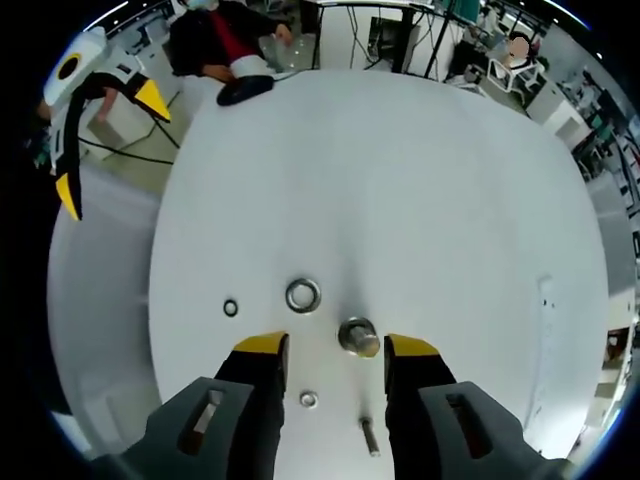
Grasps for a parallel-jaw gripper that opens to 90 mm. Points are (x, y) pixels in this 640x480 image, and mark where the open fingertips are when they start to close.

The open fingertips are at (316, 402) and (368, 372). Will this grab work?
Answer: No

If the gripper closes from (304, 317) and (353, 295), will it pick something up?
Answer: No

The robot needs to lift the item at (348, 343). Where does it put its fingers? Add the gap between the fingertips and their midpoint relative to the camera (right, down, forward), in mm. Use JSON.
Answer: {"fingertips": [[333, 357], [389, 320]], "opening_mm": 55, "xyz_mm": [28, 76, 158]}

